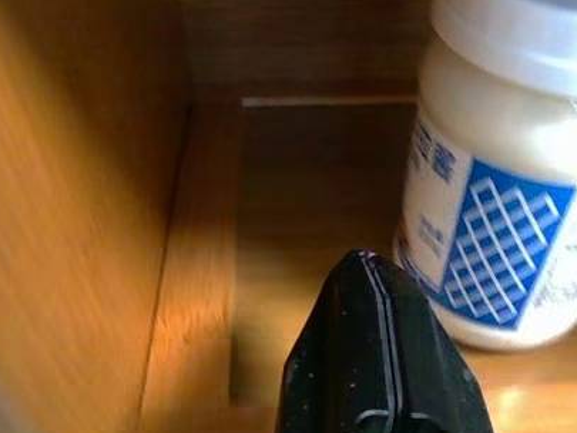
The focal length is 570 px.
- What's the depth to the spot at pixel <84, 47> in inches?
- 4.0 inches
- I'd like to know the distance between the shelved bottle at <557, 140> and the spot at pixel <542, 190>. I need it in inches.
- 0.4 inches
- How far away from the viewer does the shelved bottle at <557, 140> sit in inches?
- 4.0 inches
- Need to know the nearer one: the spot at pixel <138, 324> or the spot at pixel <47, 86>.
- The spot at pixel <47, 86>
- Please tell me the depth of the spot at pixel <411, 402> as seen from the camera. I need it in inches.
- 2.7 inches
- From where this photo was taken, how far away is the spot at pixel <448, 111> in inches?
- 4.4 inches
- Are the camera and the spot at pixel <4, 222> separated by more than 1 inch? Return a boolean.
- True
